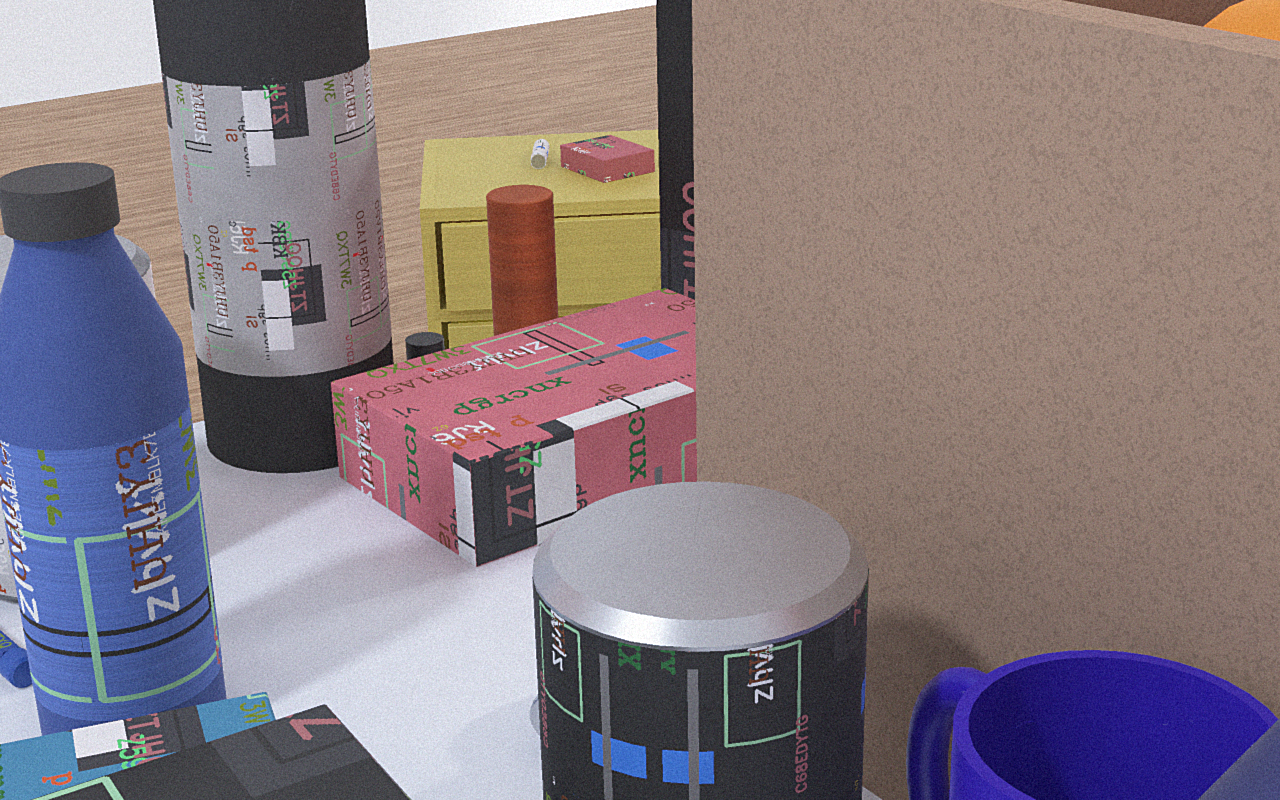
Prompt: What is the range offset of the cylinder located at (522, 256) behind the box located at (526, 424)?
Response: approximately 127 mm

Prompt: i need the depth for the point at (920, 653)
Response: approximately 477 mm

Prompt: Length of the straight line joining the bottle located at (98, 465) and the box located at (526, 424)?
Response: approximately 186 mm

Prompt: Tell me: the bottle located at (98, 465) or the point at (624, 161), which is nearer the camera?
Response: the bottle located at (98, 465)

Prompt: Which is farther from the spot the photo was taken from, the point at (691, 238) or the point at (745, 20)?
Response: the point at (691, 238)

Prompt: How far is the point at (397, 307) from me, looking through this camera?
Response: approximately 3405 mm

